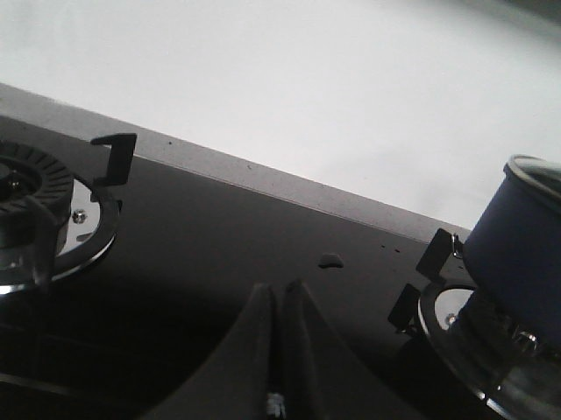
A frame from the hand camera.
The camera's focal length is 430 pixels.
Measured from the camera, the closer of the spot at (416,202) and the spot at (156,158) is the spot at (156,158).
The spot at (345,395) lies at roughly 6.6 cm from the camera.
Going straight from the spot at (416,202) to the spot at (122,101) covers 40.2 cm.
